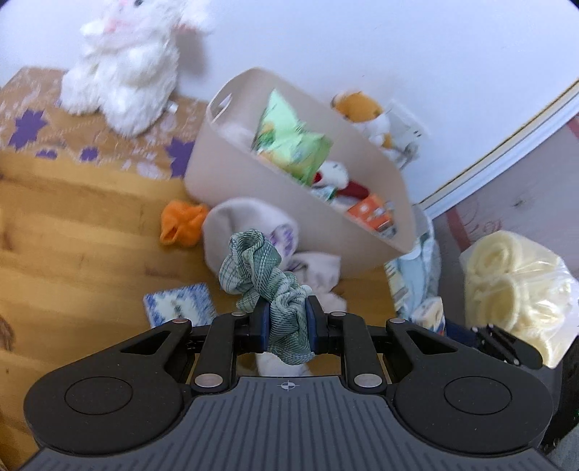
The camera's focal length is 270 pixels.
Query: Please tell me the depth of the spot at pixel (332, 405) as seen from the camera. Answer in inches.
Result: ~2.1 inches
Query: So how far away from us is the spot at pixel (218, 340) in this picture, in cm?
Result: ~8.2 centimetres
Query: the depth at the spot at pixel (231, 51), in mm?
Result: ~344 millimetres
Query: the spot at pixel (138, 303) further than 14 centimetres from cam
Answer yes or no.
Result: yes
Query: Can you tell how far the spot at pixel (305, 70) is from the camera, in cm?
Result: ~39.3 centimetres
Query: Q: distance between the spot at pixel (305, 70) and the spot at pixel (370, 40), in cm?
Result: ~12.5 centimetres
